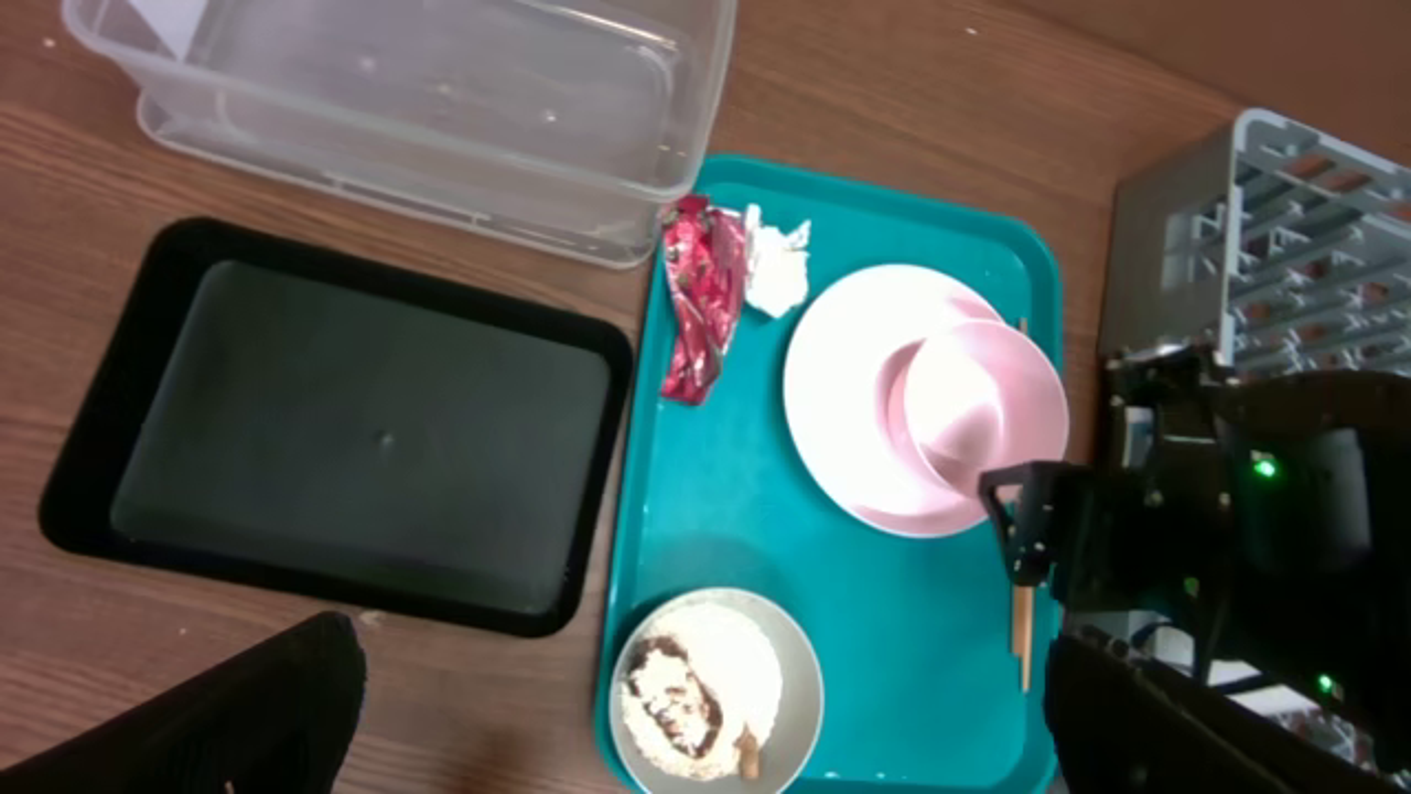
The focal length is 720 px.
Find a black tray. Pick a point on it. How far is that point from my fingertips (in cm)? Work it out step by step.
Where the fingertips would meet: at (701, 652), depth ≈ 9.5 cm
Black tray: at (345, 433), depth ≈ 42.2 cm
Ahead = object depth - fingertip depth = 42.2 - 9.5 = 32.7 cm
Right of the fingertips ≈ -21.4 cm
Down from the fingertips ≈ -1.3 cm
Straight-line distance = sqrt(ahead^2 + right^2 + down^2) = sqrt(32.7^2 + (-21.4)^2 + (-1.3)^2) = 39.1 cm
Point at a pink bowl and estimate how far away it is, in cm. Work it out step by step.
Pixel: (977, 406)
Edge pixels: (893, 444), (1053, 370)
Size in the image = sqrt((1053 - 893)^2 + (444 - 370)^2) = 176 px
Actual size ≈ 11.9 cm
Distance from the camera = focal length * actual size / size in the image = 720 * 11.9 / 176 = 48.7 cm
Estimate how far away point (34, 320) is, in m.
0.399
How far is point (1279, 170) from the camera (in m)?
0.524
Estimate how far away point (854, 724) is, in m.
0.456
